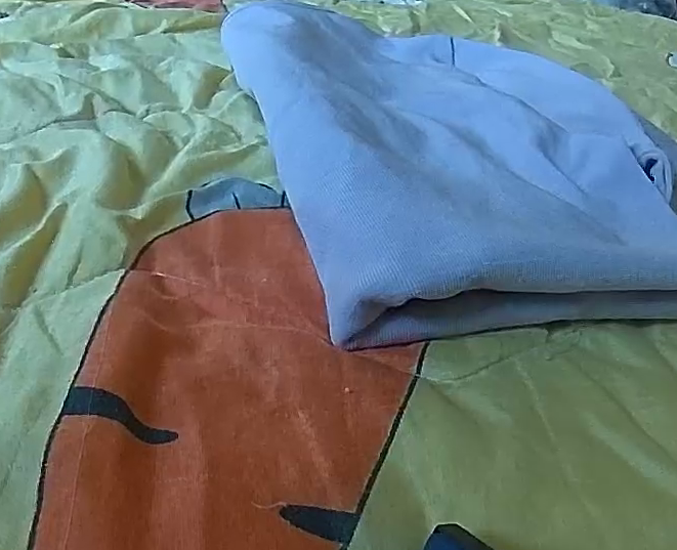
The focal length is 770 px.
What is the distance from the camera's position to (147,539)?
14.4 centimetres

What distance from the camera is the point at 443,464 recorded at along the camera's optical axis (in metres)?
0.175

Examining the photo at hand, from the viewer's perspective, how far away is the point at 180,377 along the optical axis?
0.618ft

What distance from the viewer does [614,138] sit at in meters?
0.283

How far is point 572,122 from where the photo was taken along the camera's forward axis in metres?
0.316

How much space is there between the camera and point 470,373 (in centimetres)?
20.5

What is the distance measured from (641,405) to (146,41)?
36.0cm

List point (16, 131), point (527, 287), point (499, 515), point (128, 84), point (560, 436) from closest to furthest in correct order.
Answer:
point (499, 515) → point (560, 436) → point (527, 287) → point (16, 131) → point (128, 84)

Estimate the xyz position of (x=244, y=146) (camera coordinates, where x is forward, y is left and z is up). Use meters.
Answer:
(0.315, 0.038, 0.053)

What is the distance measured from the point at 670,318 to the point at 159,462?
17.1cm

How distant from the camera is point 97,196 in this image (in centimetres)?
26.0

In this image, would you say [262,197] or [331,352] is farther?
[262,197]

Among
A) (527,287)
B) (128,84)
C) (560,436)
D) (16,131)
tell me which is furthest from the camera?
(128,84)

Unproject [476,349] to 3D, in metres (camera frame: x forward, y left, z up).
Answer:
(0.215, -0.039, -0.020)

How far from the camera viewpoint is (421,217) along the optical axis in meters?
0.218

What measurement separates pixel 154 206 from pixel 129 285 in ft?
0.160

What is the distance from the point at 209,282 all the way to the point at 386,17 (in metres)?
0.399

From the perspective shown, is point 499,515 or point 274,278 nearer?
point 499,515

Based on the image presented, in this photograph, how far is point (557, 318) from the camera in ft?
0.742

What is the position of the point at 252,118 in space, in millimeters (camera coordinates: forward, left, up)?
(344, 38, 72)

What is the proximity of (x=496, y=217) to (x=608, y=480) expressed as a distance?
0.289ft

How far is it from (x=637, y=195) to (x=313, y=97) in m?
0.122

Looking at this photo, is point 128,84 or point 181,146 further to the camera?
point 128,84
